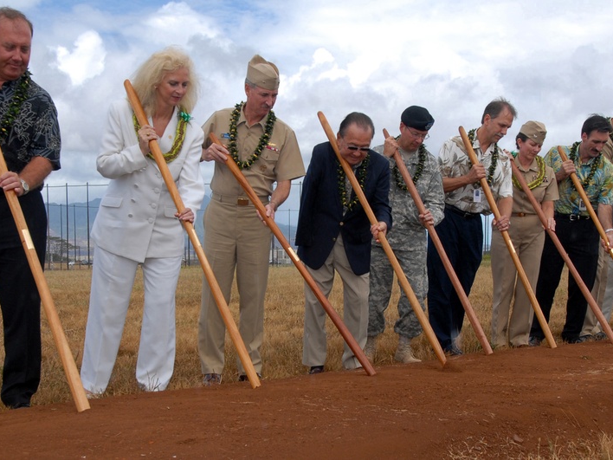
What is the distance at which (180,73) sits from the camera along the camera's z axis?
531 centimetres

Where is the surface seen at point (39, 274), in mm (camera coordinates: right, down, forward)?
(-1432, 237, 4533)

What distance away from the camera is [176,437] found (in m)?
3.52

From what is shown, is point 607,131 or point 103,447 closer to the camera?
point 103,447

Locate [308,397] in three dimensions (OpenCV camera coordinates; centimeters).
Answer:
(1, 88, 442)

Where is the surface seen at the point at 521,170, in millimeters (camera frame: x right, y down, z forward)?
(2039, -566, 7872)

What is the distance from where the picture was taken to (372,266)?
674 cm

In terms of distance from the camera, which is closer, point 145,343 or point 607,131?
point 145,343

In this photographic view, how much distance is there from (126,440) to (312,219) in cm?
310

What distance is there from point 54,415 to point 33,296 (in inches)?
39.1

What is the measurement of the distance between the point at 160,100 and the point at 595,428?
10.8ft

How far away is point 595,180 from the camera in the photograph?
8253 mm

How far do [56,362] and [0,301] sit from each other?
179 centimetres

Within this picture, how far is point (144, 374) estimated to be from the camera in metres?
5.34

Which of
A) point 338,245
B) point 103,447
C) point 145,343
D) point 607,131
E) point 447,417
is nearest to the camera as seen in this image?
point 103,447

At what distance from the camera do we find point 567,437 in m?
4.29

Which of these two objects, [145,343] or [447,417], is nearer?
[447,417]

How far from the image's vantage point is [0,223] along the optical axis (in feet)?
15.7

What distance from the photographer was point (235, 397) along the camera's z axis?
4.47 metres

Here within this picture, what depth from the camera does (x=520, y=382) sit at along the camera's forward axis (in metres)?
5.17

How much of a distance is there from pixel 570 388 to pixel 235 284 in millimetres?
9711

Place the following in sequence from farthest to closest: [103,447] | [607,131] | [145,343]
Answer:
[607,131], [145,343], [103,447]

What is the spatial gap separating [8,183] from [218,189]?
5.85ft
